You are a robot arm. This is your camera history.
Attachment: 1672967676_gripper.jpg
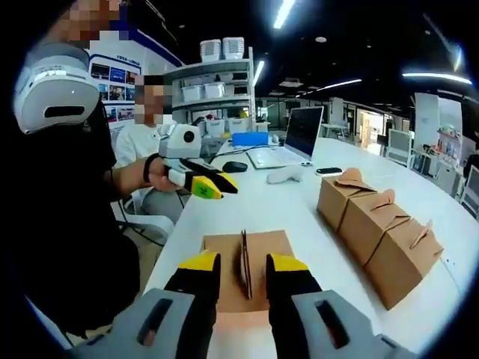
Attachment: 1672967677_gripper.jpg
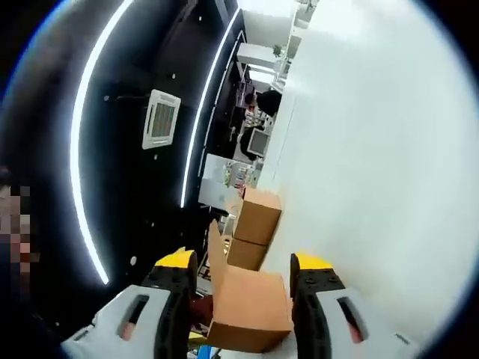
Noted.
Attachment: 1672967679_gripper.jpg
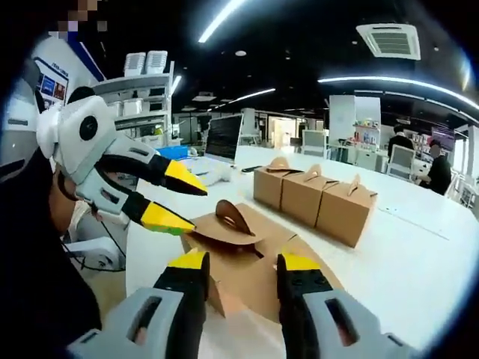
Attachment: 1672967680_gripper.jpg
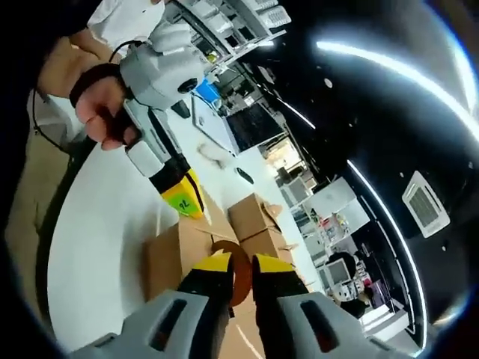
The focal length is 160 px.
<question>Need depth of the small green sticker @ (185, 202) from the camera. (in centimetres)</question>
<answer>14.6 cm.</answer>
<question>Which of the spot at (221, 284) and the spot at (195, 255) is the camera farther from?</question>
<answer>The spot at (195, 255).</answer>
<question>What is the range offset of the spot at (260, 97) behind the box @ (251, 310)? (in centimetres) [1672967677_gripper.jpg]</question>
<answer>205.3 cm.</answer>
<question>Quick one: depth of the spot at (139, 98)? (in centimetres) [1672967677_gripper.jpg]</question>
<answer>168.6 cm.</answer>
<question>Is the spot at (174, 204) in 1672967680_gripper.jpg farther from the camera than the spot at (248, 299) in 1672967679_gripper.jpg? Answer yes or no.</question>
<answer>Yes.</answer>
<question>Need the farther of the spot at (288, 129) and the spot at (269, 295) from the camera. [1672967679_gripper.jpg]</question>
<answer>The spot at (288, 129).</answer>
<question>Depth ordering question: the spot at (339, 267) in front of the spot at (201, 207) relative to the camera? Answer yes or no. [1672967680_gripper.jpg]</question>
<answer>No.</answer>
